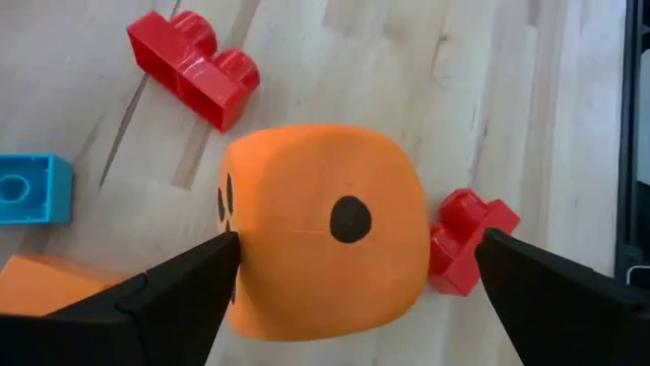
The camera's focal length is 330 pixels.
> Is the target, the blue block at x=35, y=174, left or right of where the fingers are?
[A] right [B] left
[B] left
> Guess how far the blue block at x=35, y=174 is from the lens.
[A] 15 centimetres [B] 9 centimetres
[A] 15 centimetres
> vertical offset, wrist-cam image, gripper line to the blue block at x=35, y=174
(Unit: centimeters) No need to be exact.
1 centimetre up
